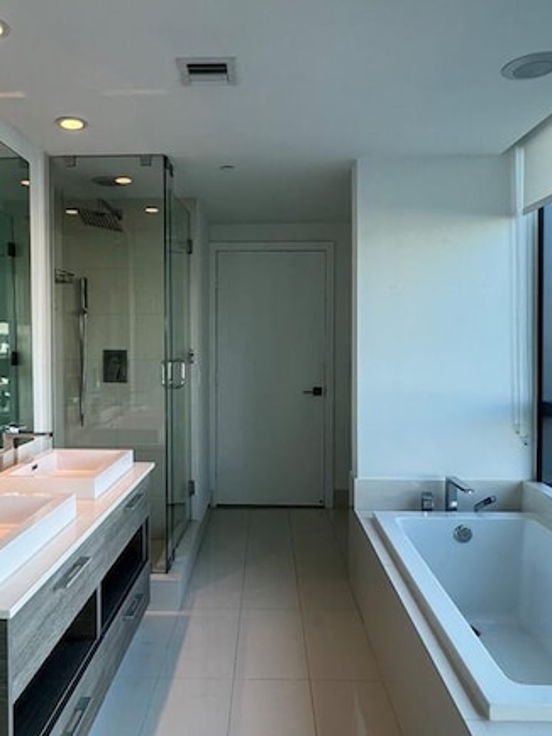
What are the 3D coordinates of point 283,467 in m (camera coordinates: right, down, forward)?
(0.05, 0.82, 5.26)

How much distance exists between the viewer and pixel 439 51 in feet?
6.97

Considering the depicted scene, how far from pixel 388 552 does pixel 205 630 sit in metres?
0.97

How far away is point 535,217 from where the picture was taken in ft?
11.0

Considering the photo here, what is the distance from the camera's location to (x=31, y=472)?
2696 mm

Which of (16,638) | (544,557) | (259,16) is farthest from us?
(544,557)

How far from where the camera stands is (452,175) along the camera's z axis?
336cm

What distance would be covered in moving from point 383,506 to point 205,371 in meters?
2.10

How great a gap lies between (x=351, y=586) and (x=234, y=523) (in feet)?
4.65

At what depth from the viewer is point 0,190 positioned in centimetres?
270

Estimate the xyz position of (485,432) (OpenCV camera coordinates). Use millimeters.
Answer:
(1098, 336, 3405)

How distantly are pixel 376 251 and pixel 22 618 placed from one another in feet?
8.21

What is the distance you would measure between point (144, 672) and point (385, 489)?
150 cm

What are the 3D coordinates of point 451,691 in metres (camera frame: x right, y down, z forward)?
(0.47, 0.87, 1.75)

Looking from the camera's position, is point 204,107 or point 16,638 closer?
point 16,638

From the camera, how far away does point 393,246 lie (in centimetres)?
337

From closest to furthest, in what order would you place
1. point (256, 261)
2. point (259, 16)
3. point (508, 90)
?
point (259, 16) < point (508, 90) < point (256, 261)

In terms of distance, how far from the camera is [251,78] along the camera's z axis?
2.29 metres

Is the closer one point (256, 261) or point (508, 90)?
point (508, 90)

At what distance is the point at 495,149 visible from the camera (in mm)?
3237

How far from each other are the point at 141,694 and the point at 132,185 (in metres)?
2.49

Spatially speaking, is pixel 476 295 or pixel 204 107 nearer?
pixel 204 107

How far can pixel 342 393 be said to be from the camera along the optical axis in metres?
5.23
